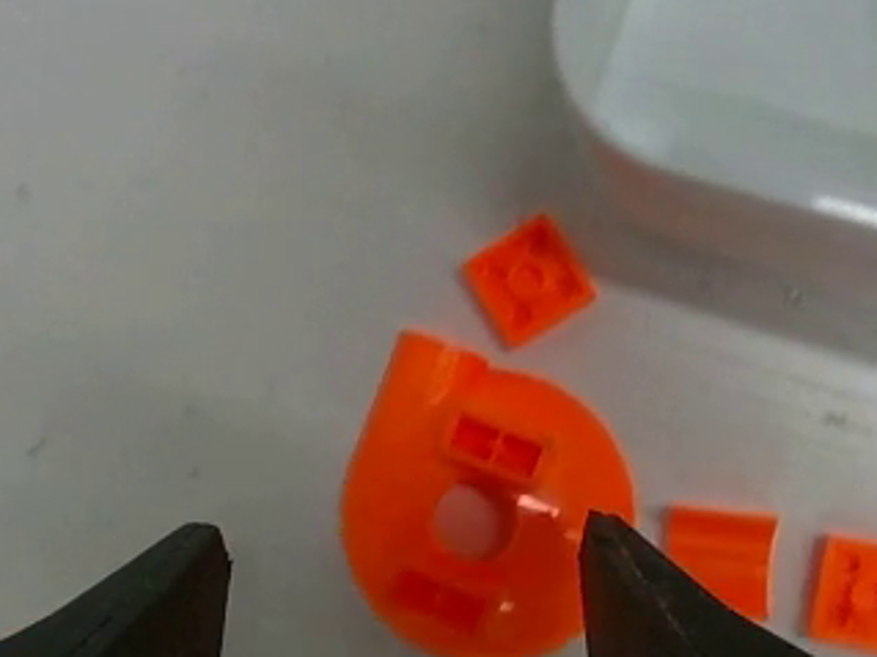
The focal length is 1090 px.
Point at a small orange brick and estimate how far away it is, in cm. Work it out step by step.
Position in the image: (529, 279)
Opposite edges: (482, 308), (574, 253)
Span in the image = sqrt((574 - 482)^2 + (308 - 253)^2) = 107 px
Physical span: about 1.7 cm
Depth = focal length * physical span / span in the image = 1090 * 1.7 / 107 = 17.3 cm
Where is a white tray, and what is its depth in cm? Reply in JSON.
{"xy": [768, 64], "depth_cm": 16.8}
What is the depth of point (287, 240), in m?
0.183
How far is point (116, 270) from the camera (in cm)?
18.8
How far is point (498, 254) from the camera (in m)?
0.173
